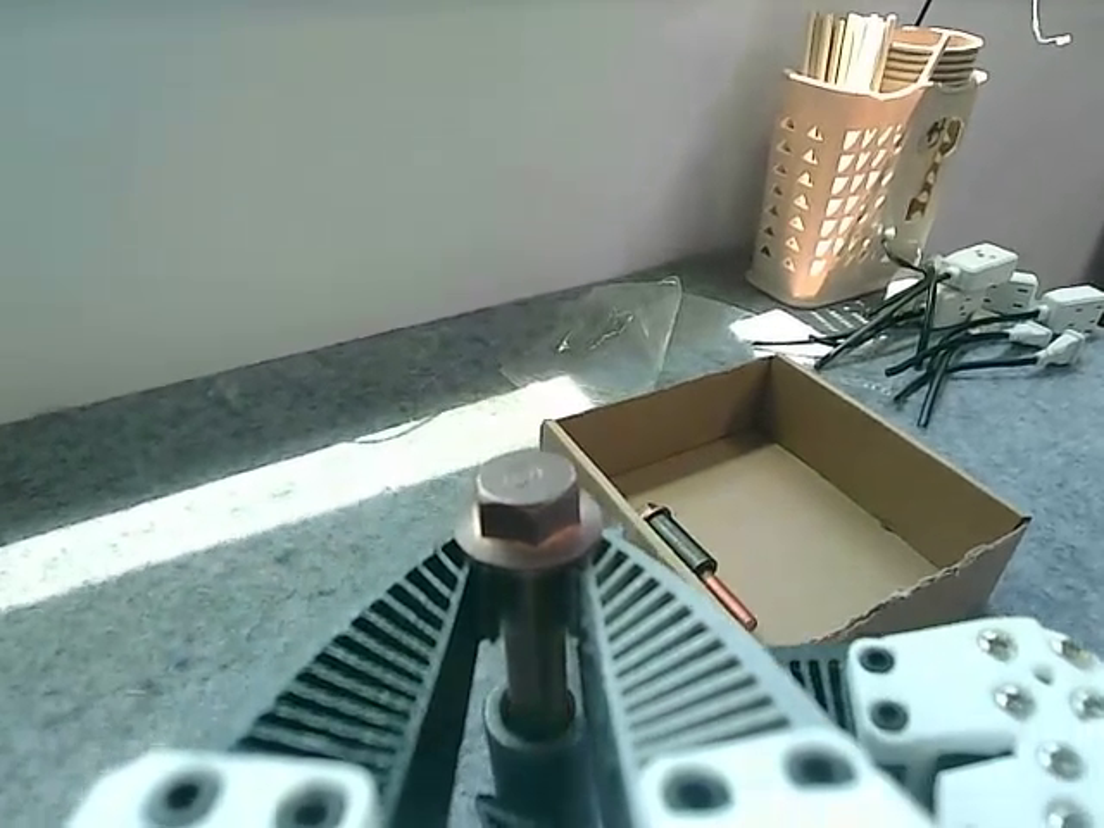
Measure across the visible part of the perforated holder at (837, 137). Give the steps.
Physical span ≈ 15.4 cm
Edges: (813, 306), (854, 92)
Apparent span = √((854 − 813)² + (306 − 92)²) = 218 px
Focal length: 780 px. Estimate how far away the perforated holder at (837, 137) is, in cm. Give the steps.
Depth = focal length × physical span ÷ apparent span = 780 × 15.4 ÷ 218 = 55.1 cm
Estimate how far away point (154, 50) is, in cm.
38.1
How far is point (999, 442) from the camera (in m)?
0.458
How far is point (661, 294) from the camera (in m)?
0.525
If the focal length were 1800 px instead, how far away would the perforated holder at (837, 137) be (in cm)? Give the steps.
Depth = focal length × physical span ÷ apparent span = 1800 × 15.4 ÷ 218 = 127.2 cm
